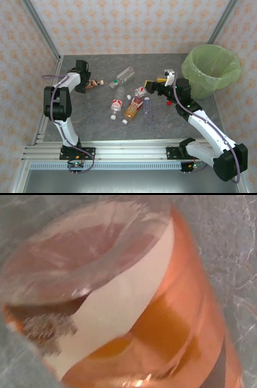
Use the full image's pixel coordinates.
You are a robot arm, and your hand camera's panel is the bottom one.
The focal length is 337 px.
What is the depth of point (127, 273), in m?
0.074
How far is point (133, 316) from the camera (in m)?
0.075
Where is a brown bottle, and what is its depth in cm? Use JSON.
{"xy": [123, 330], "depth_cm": 7.6}
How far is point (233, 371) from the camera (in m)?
0.106
